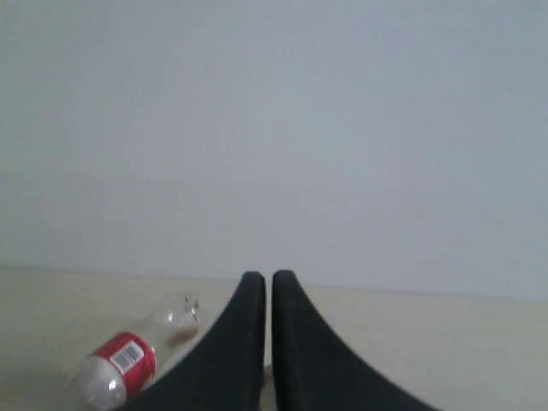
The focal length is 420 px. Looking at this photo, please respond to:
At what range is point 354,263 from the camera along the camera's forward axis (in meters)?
0.684

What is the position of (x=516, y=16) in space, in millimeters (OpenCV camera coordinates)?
(319, -226, 557)

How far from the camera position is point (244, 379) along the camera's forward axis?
0.221 feet

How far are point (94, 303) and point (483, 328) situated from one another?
21.93 inches

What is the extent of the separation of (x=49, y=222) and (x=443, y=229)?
64.5cm

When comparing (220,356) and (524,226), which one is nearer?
(220,356)

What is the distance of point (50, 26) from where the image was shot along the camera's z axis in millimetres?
627

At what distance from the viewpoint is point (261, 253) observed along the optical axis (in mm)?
696

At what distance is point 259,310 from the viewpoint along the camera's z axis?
93 millimetres

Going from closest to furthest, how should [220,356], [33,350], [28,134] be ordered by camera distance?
[220,356], [33,350], [28,134]

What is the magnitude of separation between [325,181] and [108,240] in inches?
14.94

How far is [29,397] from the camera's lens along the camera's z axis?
43.9cm

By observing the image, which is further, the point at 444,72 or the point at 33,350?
the point at 444,72

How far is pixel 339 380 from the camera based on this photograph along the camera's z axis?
6.7cm

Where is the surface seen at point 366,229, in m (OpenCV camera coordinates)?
(0.148, 0.063, 0.666)

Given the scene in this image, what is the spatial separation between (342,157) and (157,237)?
1.096 ft

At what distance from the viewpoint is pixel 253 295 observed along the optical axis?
9.9 centimetres

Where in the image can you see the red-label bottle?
[129, 360]
